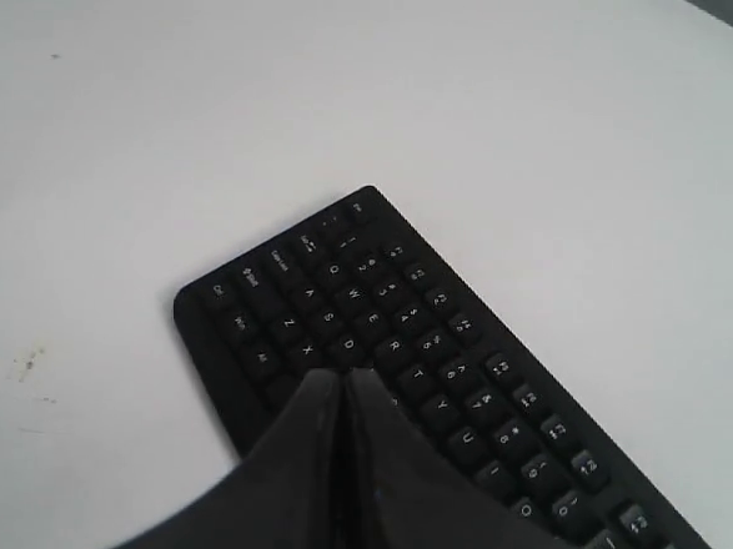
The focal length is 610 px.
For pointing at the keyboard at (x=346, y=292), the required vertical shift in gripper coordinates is down.
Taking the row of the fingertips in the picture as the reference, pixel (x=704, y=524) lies below it.
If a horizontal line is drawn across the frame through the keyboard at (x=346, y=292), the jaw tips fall below it.
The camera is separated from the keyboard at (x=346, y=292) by 333 millimetres.
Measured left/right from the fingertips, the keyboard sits 8 millimetres to the right.
